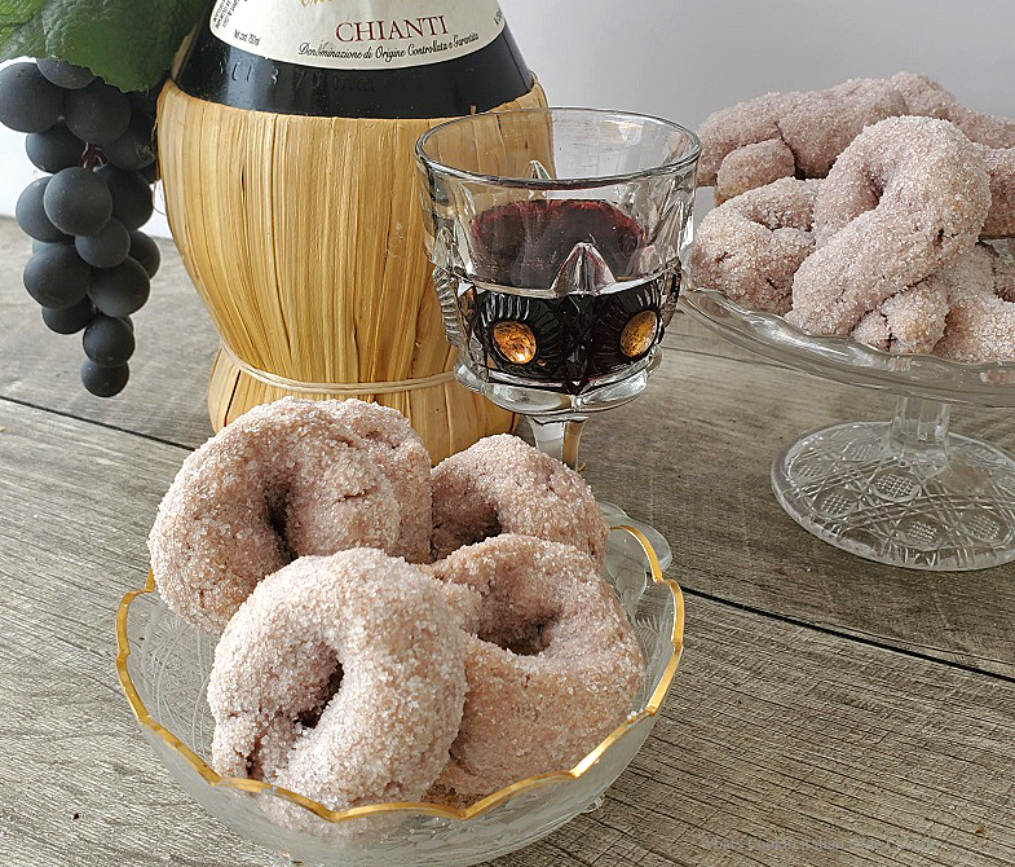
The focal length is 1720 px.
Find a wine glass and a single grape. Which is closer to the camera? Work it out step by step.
Wine glass: pixel (556, 256), depth ≈ 48.5 cm
Single grape: pixel (78, 201), depth ≈ 56.0 cm
Compare the depths: 48.5 < 56.0
Closer: wine glass
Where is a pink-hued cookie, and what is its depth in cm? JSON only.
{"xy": [534, 661], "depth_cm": 39.9}
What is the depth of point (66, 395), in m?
0.641
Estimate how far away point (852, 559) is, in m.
0.540
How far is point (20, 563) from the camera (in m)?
0.534
